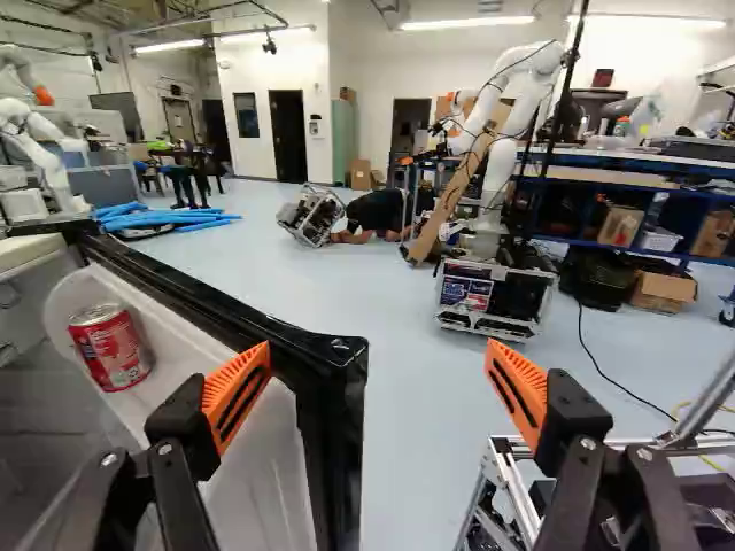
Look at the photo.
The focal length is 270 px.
Which one is closer up, the spot at pixel column 370, row 119 or the spot at pixel column 418, row 373? the spot at pixel column 418, row 373
Which sits further from the lens, the spot at pixel column 301, row 87 or the spot at pixel column 232, row 279? the spot at pixel column 301, row 87
farther from camera: the spot at pixel column 500, row 46 than the spot at pixel column 217, row 398? yes
Let me know the depth of the spot at pixel column 75, row 56. In meters, please. 5.38m
distance the spot at pixel column 75, row 56 and the spot at pixel column 370, row 119
In meters, please. 6.37m
